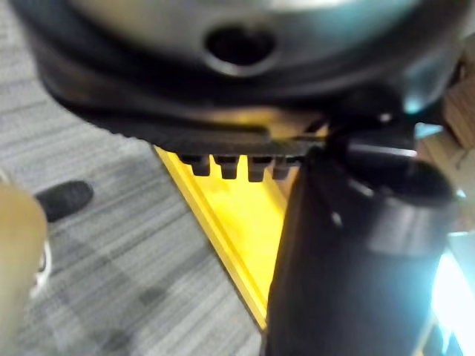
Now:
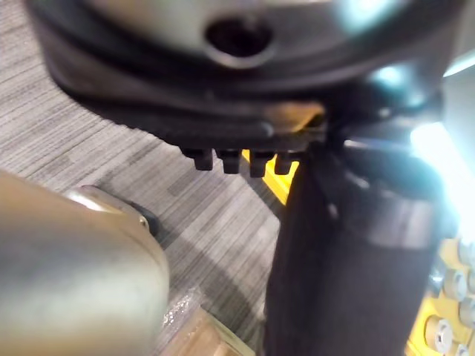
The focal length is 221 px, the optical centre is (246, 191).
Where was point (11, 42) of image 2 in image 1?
[12, 106]
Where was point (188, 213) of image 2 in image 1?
[163, 312]
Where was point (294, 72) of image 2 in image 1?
moved
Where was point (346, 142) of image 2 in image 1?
moved
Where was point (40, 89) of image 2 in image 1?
[31, 160]
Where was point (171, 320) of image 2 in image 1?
out of view
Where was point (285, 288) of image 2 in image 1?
on the gripper
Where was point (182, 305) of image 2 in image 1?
out of view
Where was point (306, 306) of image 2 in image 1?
on the gripper
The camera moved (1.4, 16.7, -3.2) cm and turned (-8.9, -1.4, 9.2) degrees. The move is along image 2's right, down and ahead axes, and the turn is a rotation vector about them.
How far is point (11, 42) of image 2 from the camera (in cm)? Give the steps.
Same point in image 1: (12, 106)
Lens distortion: too large to triangulate
Depth ~ 47.9 cm
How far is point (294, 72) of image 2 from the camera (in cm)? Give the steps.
Same point in image 1: it moved, so can't triangulate
Depth ~ 5.0 cm
